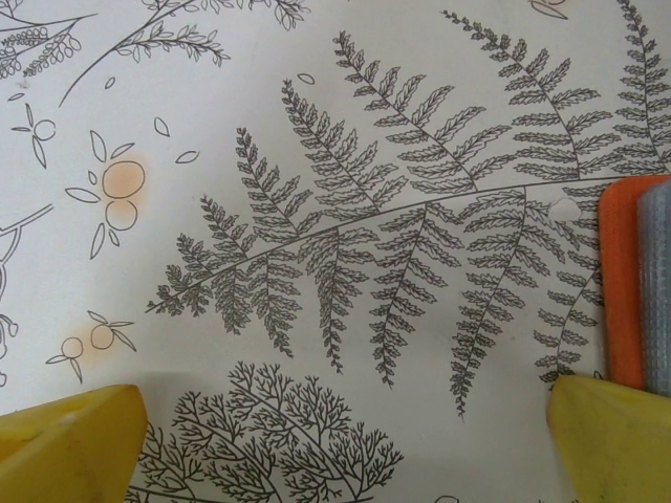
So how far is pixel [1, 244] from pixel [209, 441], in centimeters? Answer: 8.2cm
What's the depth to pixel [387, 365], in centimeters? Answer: 9.9cm
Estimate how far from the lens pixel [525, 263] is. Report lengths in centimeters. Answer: 9.8cm
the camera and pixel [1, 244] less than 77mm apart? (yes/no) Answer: No
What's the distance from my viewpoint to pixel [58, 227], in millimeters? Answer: 114mm
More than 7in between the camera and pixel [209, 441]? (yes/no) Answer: No
